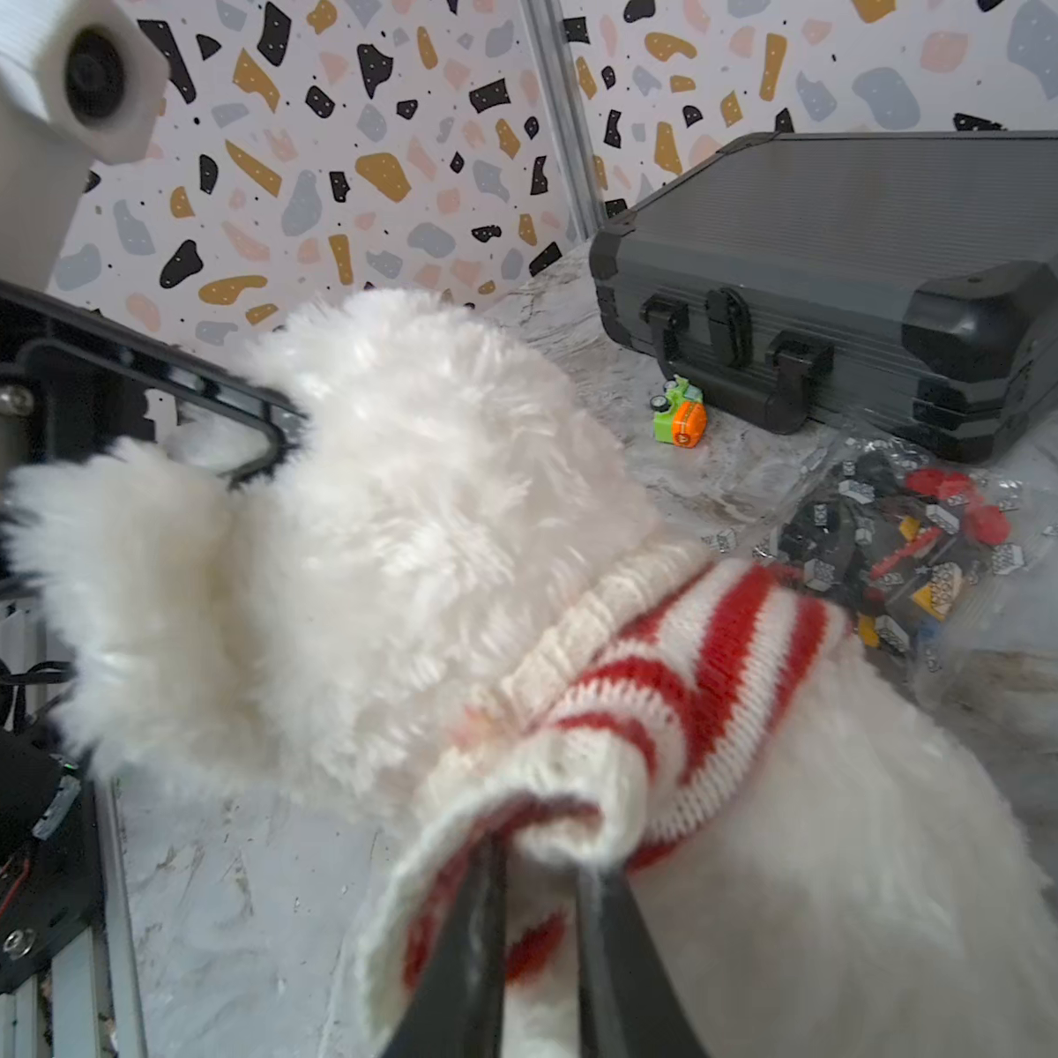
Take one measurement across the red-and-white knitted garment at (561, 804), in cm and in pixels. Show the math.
Real size ~ 10.6 cm
Opposite edges: (367, 954), (825, 603)
Apparent size = sqrt((825 - 367)**2 + (954 - 603)**2) = 577 px
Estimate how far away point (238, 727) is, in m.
0.100
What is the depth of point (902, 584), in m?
0.280
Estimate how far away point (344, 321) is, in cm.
13.8
